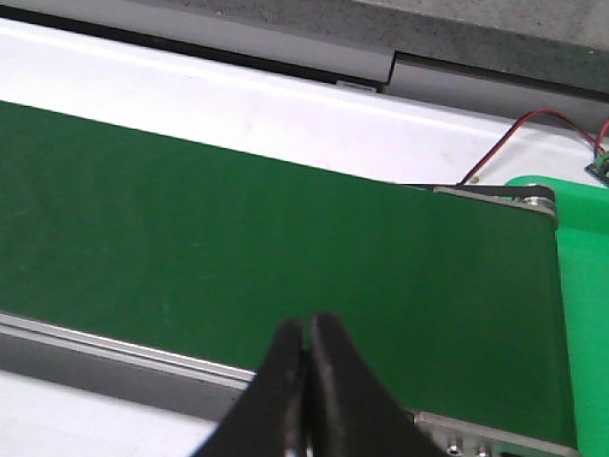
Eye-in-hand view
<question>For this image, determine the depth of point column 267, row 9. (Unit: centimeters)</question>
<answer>49.8</answer>
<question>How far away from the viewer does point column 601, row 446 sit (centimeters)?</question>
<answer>35.1</answer>
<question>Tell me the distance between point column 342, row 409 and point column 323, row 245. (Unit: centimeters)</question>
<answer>26.5</answer>
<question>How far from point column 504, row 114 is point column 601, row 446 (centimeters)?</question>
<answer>30.4</answer>
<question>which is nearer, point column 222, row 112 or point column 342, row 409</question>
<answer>point column 342, row 409</answer>
